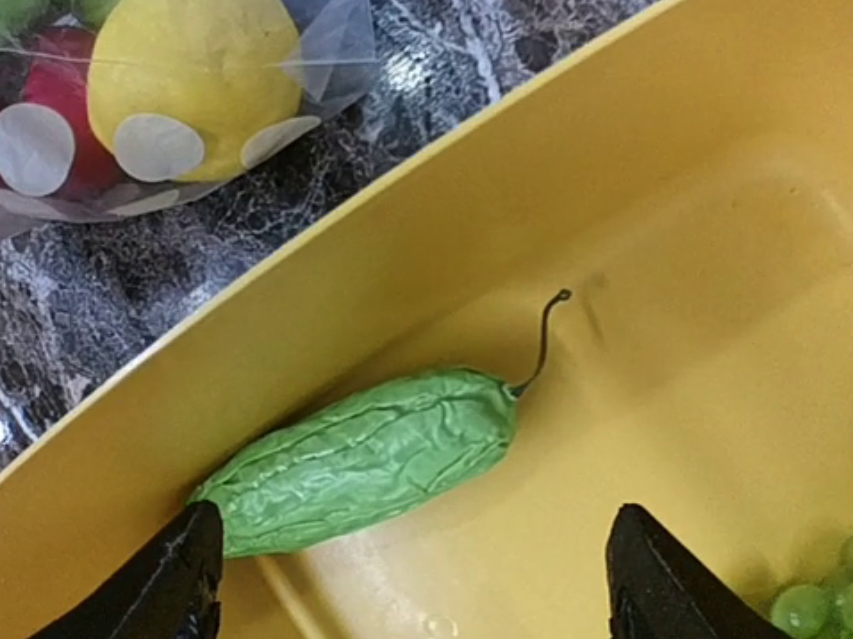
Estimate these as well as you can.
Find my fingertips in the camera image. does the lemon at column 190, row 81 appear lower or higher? higher
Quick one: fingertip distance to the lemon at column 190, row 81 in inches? 5
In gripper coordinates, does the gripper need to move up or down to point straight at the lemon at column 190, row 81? up
